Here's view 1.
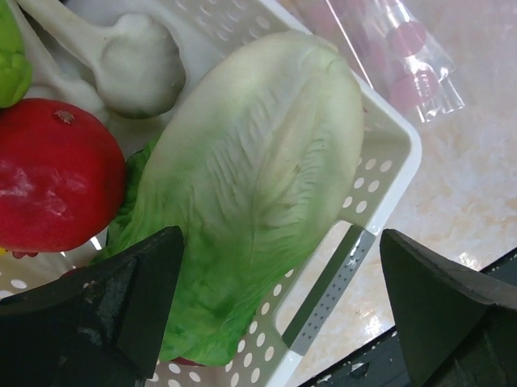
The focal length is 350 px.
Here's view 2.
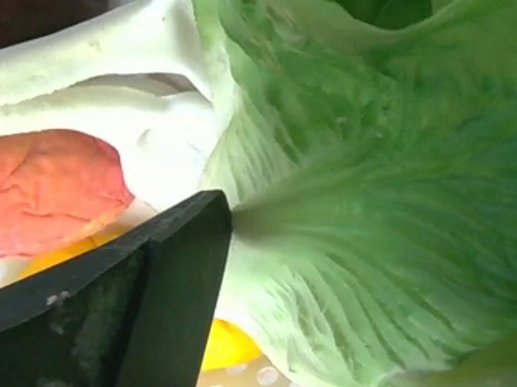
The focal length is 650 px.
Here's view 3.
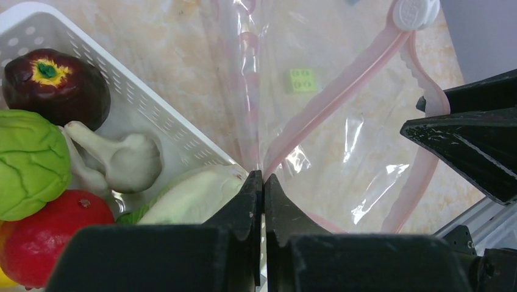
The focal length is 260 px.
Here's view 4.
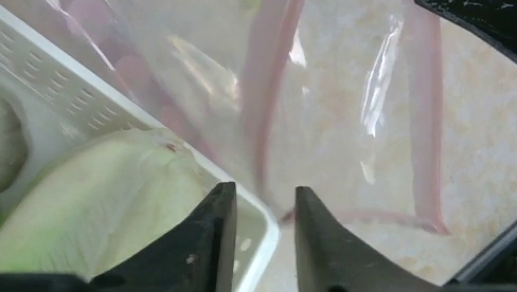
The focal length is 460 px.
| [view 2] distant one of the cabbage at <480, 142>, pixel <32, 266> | pixel <32, 266> |
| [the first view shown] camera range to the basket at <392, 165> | 8.0 inches |
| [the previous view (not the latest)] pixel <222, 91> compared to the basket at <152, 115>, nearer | the basket at <152, 115> |
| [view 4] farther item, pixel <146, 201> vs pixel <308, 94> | pixel <308, 94> |
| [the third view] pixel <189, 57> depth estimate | 12.8 inches |
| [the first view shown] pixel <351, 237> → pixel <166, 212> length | 4.1 inches |
